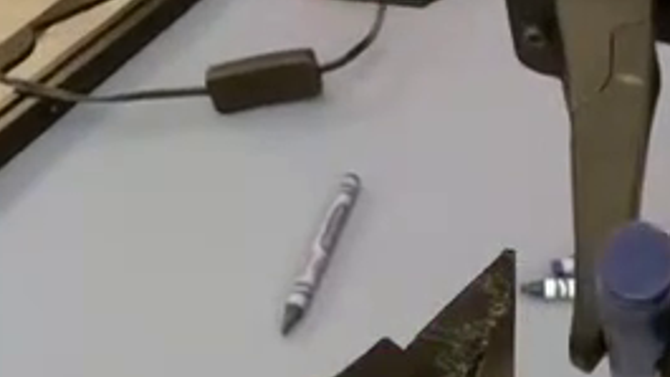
Which of the two, pixel (625, 132) or pixel (87, 231), is further from the camera? Answer: Pixel (87, 231)
Find the distance between pixel (243, 370) and the camera. No need to be exact. Answer: About 36 centimeters
How far does pixel (448, 228) lie from the point of view of this shot? No need to be exact. Answer: About 39 centimeters
i need the depth for pixel (188, 142)
No need to be exact. Answer: About 46 centimeters
